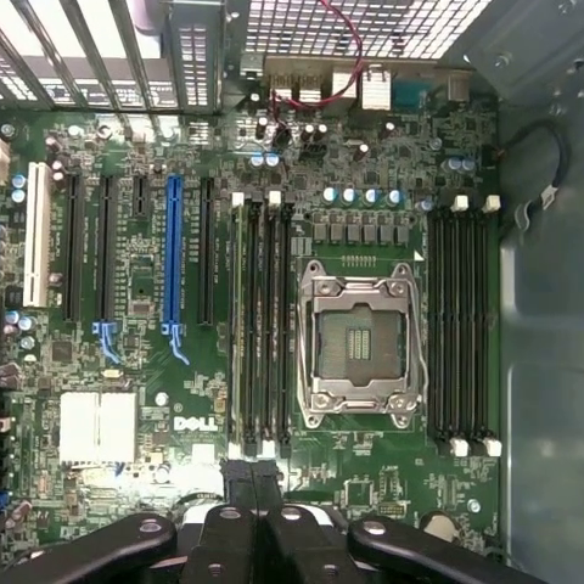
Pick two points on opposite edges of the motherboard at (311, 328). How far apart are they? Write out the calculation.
True span ≈ 30.2 cm
Endpoints: (6, 332), (496, 327)
Apparent span = √((496 − 6)² + (332 − 327)²) = 490 px
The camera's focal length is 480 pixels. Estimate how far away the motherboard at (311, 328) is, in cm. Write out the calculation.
Distance = focal length × true span ÷ apparent span = 480 × 30.2 ÷ 490 = 29.6 cm
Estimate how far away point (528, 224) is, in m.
0.28
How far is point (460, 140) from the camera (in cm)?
30.8
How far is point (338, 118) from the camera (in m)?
0.30
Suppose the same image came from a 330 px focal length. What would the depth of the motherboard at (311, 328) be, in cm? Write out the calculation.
Distance = focal length × true span ÷ apparent span = 330 × 30.2 ÷ 490 = 20.3 cm
